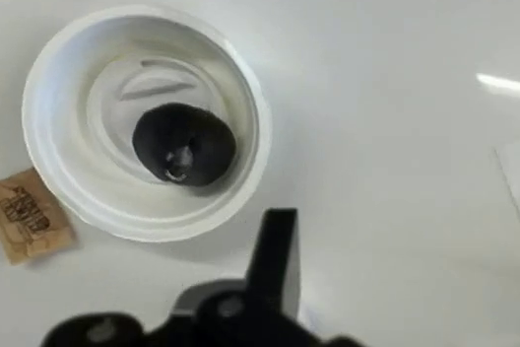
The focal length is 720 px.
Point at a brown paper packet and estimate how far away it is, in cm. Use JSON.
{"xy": [22, 206], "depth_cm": 52.2}
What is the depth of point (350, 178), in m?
0.515
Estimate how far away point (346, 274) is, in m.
0.537
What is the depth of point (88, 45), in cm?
46.0
